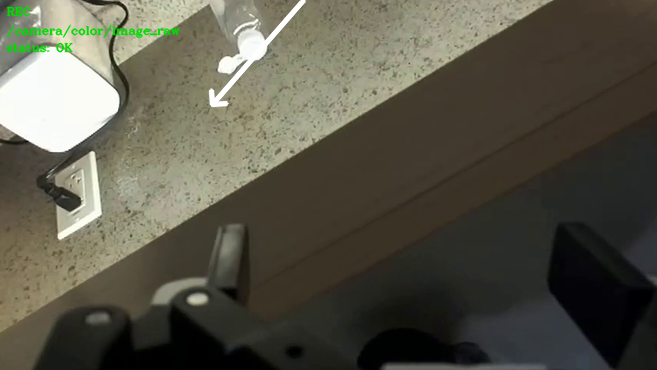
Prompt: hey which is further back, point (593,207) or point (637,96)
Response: point (593,207)

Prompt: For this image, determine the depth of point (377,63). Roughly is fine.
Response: around 640 millimeters

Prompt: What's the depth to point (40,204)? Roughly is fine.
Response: around 761 millimeters

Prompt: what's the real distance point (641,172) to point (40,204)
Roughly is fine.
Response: around 749 millimeters

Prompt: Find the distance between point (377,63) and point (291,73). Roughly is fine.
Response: around 111 millimeters

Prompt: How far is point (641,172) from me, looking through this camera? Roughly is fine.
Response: around 223 millimeters

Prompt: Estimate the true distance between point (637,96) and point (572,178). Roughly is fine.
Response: around 34 millimeters

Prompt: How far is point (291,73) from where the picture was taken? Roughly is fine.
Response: around 686 millimeters

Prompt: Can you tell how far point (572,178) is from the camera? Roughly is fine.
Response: around 208 millimeters

